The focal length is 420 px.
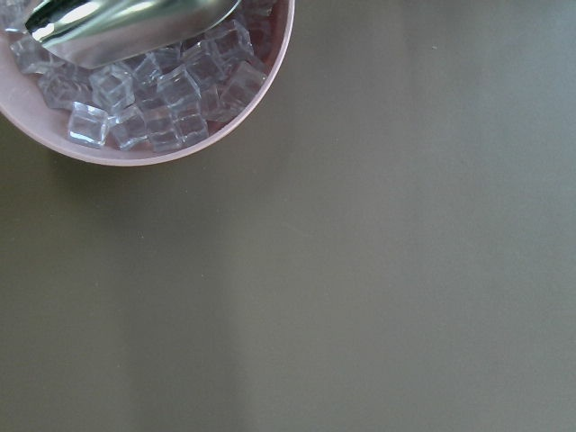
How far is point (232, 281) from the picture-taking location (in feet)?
1.125

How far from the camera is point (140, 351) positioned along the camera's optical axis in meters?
0.343

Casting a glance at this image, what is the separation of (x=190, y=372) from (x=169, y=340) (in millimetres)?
31

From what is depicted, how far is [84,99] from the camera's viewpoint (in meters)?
0.279

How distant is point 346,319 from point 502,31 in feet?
0.890

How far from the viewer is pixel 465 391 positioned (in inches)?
13.68

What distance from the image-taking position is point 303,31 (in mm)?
340

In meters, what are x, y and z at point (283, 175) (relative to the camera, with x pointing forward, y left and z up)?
(0.342, 0.005, 0.033)

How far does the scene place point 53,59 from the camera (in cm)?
27.2

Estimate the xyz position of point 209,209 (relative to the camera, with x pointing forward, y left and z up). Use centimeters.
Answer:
(34.2, 6.6, 0.4)

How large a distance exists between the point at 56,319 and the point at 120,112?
18.3cm

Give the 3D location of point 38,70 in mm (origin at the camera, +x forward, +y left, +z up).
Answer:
(276, 167, 96)

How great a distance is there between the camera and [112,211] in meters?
0.340

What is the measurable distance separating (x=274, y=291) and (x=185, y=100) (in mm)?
164

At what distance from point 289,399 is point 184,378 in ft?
0.291

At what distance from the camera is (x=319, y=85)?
0.341 m

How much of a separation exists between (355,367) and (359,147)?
183 mm

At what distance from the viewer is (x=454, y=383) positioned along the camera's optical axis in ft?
1.139
